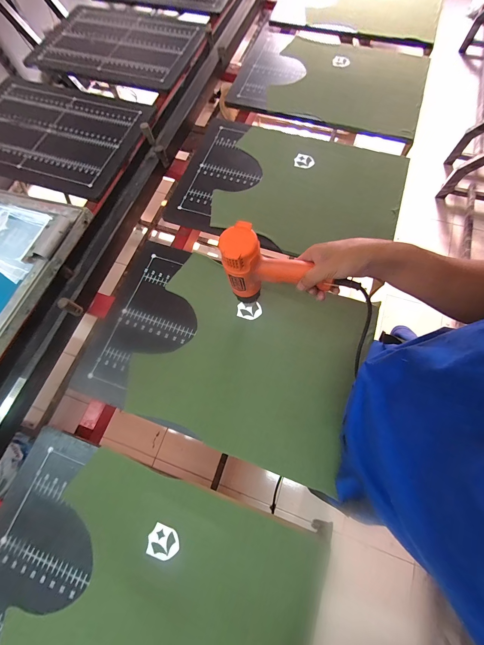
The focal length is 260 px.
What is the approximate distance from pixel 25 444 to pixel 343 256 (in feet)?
4.998

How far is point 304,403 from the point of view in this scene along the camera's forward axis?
550 millimetres

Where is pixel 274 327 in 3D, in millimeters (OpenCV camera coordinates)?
(74, 10, 600)

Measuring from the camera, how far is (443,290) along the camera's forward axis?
373mm

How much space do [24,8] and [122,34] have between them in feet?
4.319

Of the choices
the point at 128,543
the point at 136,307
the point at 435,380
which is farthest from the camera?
the point at 136,307

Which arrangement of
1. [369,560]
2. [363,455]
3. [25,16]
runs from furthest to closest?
[25,16], [369,560], [363,455]

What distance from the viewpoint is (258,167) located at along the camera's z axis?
73.8cm

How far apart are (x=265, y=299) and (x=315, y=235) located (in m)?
0.232

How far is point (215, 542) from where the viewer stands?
1.554 ft

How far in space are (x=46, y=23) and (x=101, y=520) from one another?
260.4cm

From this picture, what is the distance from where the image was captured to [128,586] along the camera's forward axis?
45.9 cm

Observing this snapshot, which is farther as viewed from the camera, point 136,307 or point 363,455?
point 136,307

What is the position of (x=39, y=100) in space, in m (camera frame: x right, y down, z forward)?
(-0.655, -0.721, 0.853)

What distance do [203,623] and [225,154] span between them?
1049 mm

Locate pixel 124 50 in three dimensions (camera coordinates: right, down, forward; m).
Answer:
(-0.410, -0.949, 0.919)

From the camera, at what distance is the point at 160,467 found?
3.936 feet

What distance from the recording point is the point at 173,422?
1.759 feet

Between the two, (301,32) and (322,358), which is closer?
(322,358)

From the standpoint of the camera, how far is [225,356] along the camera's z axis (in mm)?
580

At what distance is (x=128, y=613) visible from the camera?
0.446 metres

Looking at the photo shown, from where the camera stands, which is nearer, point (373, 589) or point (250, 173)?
point (250, 173)

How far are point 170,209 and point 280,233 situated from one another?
0.981ft
